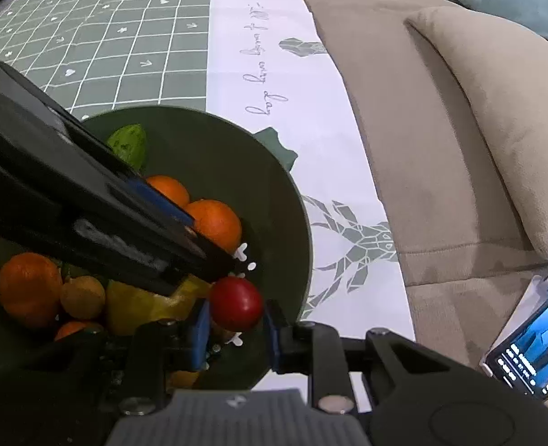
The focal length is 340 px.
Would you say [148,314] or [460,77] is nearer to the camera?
[148,314]

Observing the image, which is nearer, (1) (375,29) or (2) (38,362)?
(2) (38,362)

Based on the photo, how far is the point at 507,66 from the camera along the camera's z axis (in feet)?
1.030

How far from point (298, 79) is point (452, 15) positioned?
0.297 m

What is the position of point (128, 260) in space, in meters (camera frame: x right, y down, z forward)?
(-0.042, 0.011, 0.090)

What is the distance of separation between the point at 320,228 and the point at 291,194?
9.1cm

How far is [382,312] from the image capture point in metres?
0.243

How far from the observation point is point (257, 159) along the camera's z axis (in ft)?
0.669

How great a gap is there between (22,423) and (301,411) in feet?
0.165

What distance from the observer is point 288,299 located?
0.174m

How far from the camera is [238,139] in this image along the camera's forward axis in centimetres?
20.7

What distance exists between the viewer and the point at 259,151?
201 millimetres

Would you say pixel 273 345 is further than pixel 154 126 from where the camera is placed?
No

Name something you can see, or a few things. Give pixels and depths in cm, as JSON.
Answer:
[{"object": "dark green bowl", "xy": [288, 211], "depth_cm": 19.3}, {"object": "red fruit", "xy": [236, 303], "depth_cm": 14.4}, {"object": "green checked mat", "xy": [115, 21], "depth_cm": 40.0}, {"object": "small brown fruit", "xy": [83, 297], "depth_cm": 16.0}]

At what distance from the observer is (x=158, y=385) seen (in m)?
0.062

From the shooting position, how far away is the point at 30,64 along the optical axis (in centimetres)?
34.1

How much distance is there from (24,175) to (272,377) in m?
0.200

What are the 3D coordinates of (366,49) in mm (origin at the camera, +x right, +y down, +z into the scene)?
(133, -240, 417)
